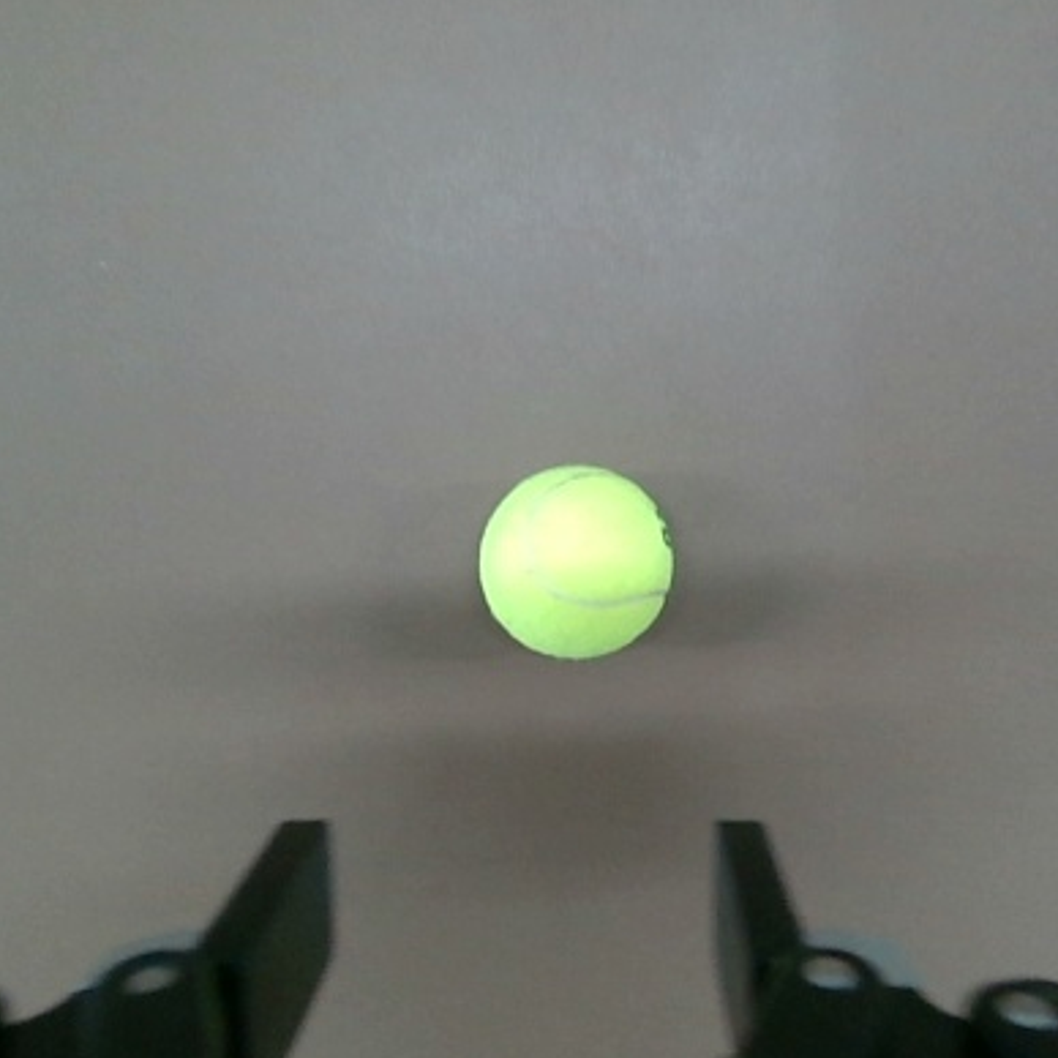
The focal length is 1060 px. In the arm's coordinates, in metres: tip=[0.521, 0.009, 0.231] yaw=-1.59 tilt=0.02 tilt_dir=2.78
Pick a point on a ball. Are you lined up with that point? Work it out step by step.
Ball: at (579, 563)
Where the gripper would land: (561, 593)
Error right in the image ≈ 0.007 m
Error up in the image ≈ 0.010 m
Image right, in the arm's axes = (cos(yaw), sin(yaw)) = (cos(-1.59), sin(-1.59)) = (-0.019, -1.000)
Image up, in the arm's axes = (-sin(yaw), cos(yaw)) = (1.000, -0.019)
Move = error right × image right + error up × image up = 0.007 × (-0.019, -1.000) + 0.010 × (1.000, -0.019) = (0.010, -0.007) m
Goal = tip + move = (0.521, 0.009) + (0.010, -0.007) = (0.531, 0.002) m
Length of the move = √(0.010² + (-0.007)²) = 0.012 m
Lined up (within 0.02 m)? 0.012 < 0.02, so yes
